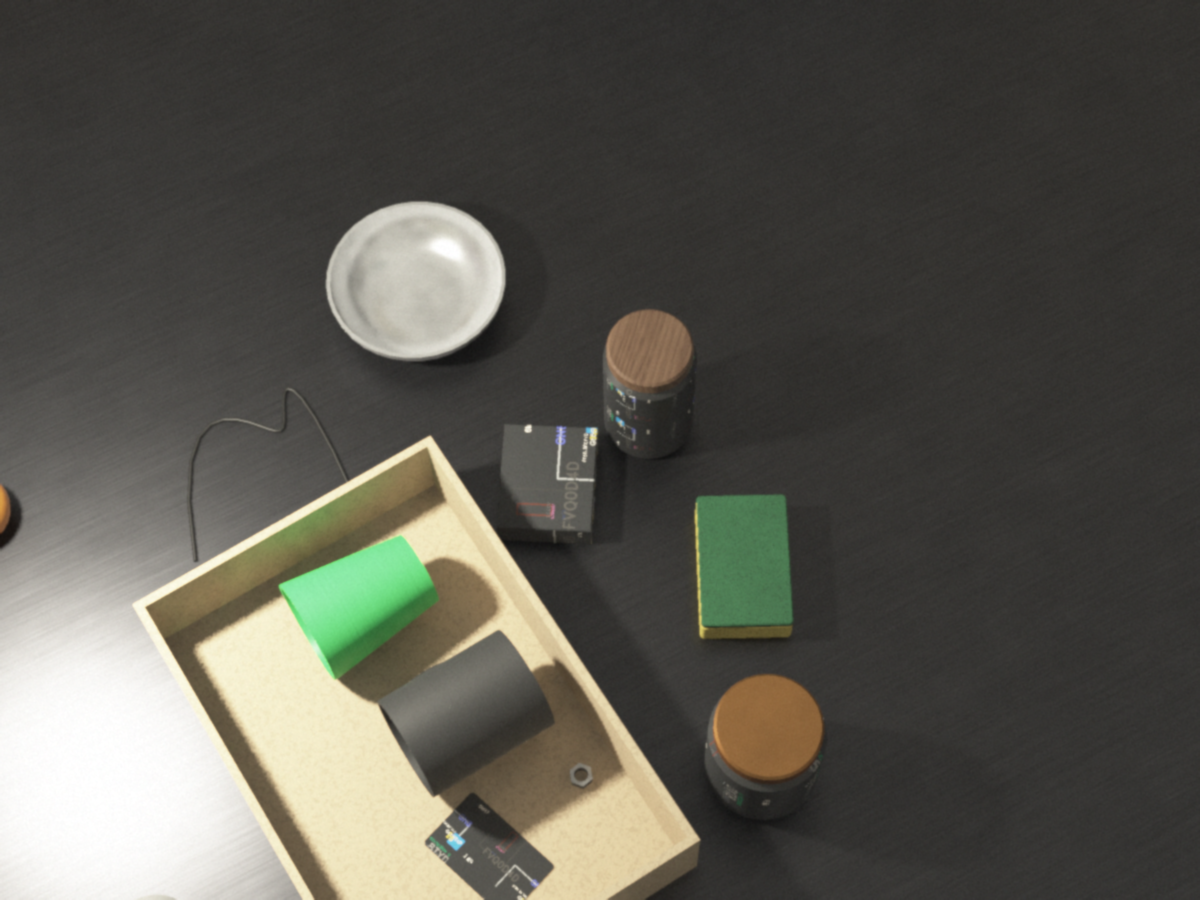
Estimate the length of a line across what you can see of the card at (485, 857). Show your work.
Actual size ~ 5.3 cm
Edges: (464, 881), (513, 828)
Size in pixels = sqrt((513 - 464)**2 + (881 - 828)**2) = 72 px
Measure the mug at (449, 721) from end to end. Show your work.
Actual size ~ 10.9 cm
Edges: (402, 750), (531, 672)
Size in pixels = sqrt((531 - 402)**2 + (750 - 672)**2) = 151 px
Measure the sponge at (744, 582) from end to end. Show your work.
Actual size ~ 11.4 cm
Edges: (741, 495), (747, 637)
Size in pixels = sqrt((747 - 741)**2 + (637 - 495)**2) = 142 px
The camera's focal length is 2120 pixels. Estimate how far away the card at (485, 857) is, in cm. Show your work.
Depth = focal length * actual size / size in pixels = 2120 * 5.3 / 72 = 156.1 cm
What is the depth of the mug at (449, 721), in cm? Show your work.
Depth = focal length * actual size / size in pixels = 2120 * 10.9 / 151 = 153.0 cm
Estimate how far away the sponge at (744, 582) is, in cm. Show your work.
Depth = focal length * actual size / size in pixels = 2120 * 11.4 / 142 = 170.2 cm
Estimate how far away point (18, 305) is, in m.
1.794
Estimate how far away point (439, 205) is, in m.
1.784
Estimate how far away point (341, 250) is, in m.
1.772
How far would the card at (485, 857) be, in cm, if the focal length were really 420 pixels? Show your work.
Depth = focal length * actual size / size in pixels = 420 * 5.3 / 72 = 30.9 cm
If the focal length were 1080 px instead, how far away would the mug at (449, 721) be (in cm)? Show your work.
Depth = focal length * actual size / size in pixels = 1080 * 10.9 / 151 = 78.0 cm
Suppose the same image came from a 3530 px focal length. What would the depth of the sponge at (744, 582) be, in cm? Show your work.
Depth = focal length * actual size / size in pixels = 3530 * 11.4 / 142 = 283.4 cm
